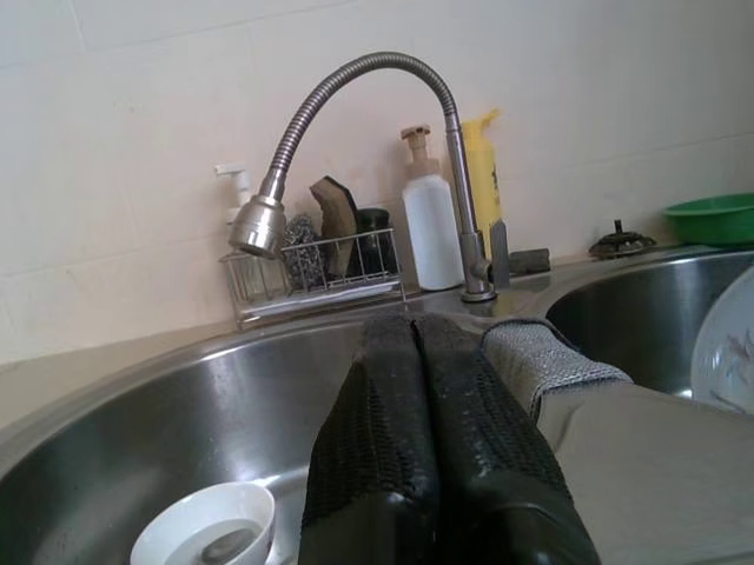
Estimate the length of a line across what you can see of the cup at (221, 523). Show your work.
Physical size ≈ 11.0 cm
Opposite edges: (150, 523), (275, 523)
Apparent size = 275 - 150 = 125 px
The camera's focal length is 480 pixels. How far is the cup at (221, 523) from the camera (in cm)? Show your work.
Depth = focal length * physical size / apparent size = 480 * 11.0 / 125 = 42.2 cm
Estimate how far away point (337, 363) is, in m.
0.53
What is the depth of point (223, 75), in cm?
57.4
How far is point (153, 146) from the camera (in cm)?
58.3
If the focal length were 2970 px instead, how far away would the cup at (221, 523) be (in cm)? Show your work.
Depth = focal length * physical size / apparent size = 2970 * 11.0 / 125 = 261.4 cm
